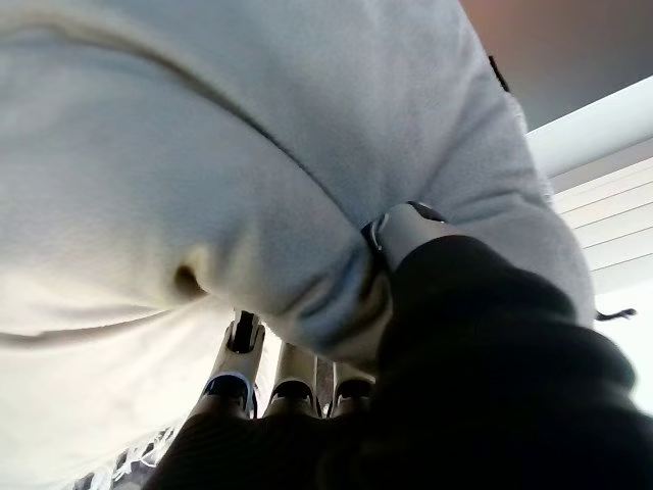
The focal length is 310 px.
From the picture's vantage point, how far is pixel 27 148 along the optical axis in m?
0.068

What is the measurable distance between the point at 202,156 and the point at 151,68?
0.026 metres

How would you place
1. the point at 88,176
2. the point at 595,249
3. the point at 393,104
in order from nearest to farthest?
the point at 88,176 → the point at 393,104 → the point at 595,249

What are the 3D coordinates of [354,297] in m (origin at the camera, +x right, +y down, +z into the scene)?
(0.009, 0.012, 0.076)

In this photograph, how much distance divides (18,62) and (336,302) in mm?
93

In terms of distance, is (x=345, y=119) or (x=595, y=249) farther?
(x=595, y=249)

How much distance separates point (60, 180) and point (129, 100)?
2.3 centimetres

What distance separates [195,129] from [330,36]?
4.6 cm

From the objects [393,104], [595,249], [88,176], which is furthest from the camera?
[595,249]

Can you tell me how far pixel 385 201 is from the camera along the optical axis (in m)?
0.096

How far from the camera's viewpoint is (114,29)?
0.237 ft

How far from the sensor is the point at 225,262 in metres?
0.072

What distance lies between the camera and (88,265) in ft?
0.239

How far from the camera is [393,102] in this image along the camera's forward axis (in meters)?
0.096

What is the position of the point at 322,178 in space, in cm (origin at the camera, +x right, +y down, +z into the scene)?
(0.1, -2.0, 8.8)

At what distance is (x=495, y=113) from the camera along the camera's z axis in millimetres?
107

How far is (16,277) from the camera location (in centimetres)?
7.3

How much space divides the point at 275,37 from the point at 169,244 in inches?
2.38

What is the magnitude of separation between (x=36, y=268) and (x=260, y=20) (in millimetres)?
82

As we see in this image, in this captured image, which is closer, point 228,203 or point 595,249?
point 228,203

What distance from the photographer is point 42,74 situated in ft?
0.232

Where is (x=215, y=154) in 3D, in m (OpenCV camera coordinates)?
(-0.024, -0.022, 0.072)
